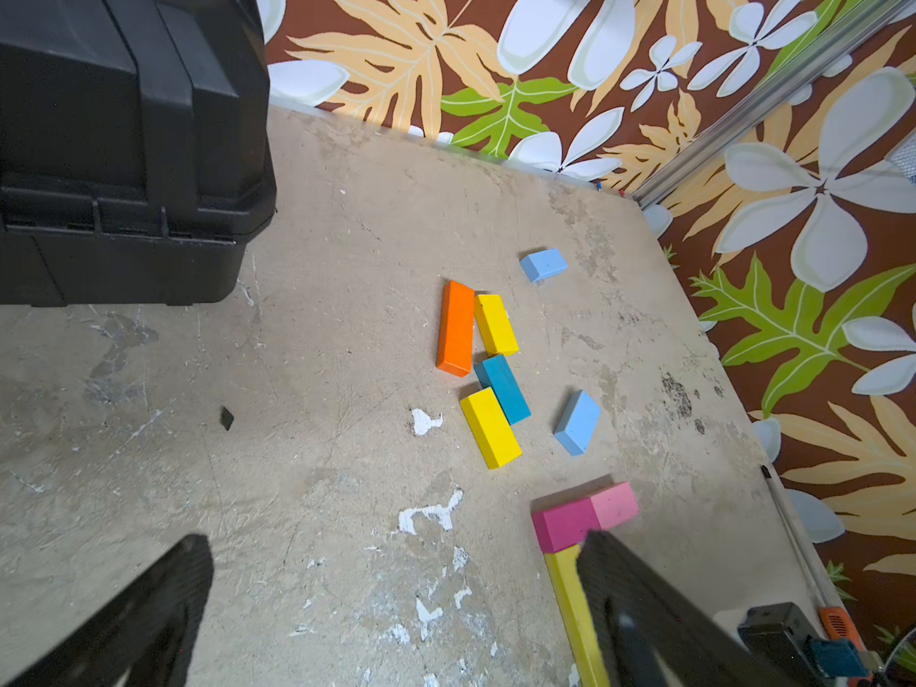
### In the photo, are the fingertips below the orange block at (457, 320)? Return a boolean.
true

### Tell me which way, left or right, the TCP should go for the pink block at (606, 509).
right

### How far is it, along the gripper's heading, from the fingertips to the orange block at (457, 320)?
27.0 cm

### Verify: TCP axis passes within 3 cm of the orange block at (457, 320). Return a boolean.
false

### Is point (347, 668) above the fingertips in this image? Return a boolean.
false

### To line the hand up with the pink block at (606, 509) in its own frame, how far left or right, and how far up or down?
18.6 cm to the right / 20.0 cm down

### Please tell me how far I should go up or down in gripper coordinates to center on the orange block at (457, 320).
6.3 cm down

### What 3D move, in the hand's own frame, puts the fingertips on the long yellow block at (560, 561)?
12.7 cm to the right / 20.1 cm down / 13.7 cm forward

